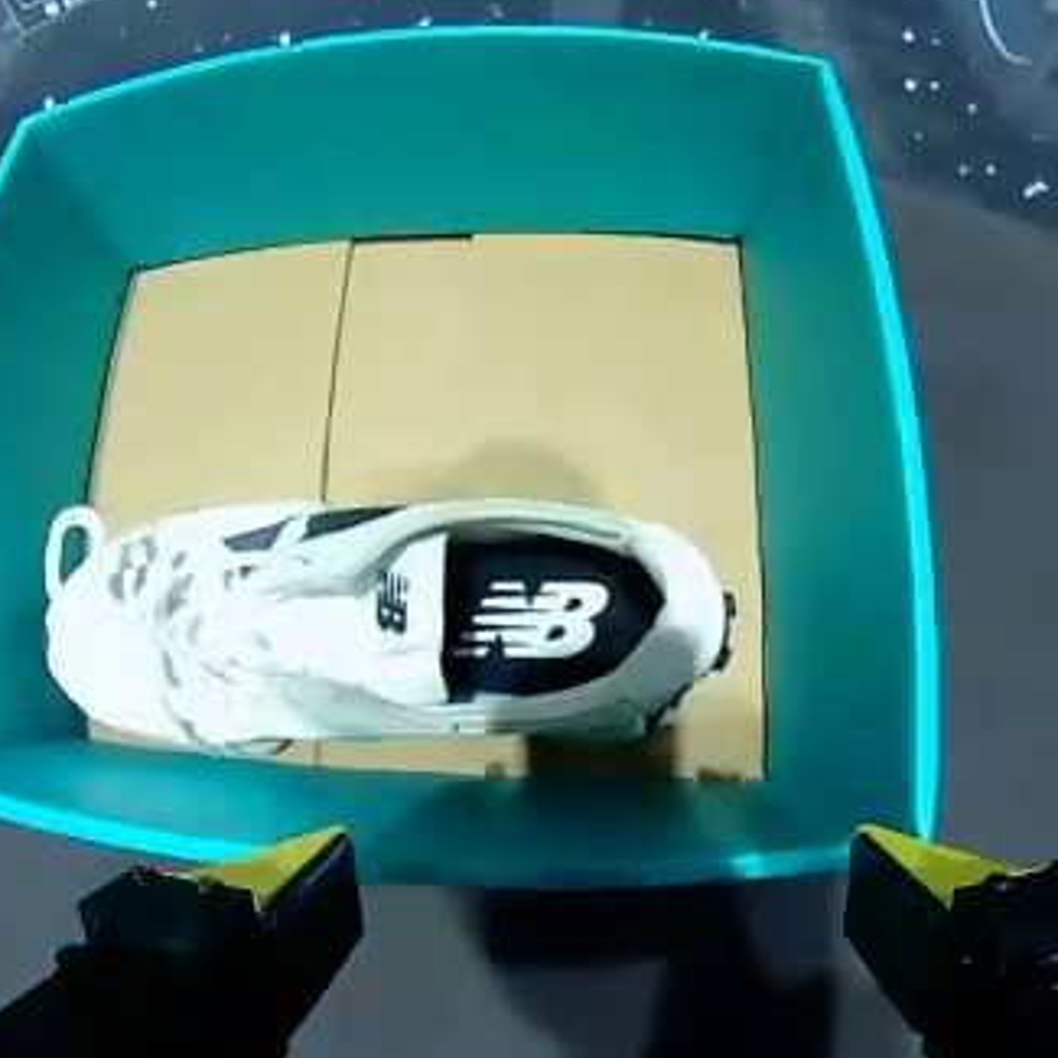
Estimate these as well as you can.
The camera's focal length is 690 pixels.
If the image were rotated by four quarter turns, would the shoe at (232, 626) sit on the left or right?
Answer:
left
Suppose the shoe is moved to where the black insole now sits. Which way does it go in the image, right or left?
Answer:
right
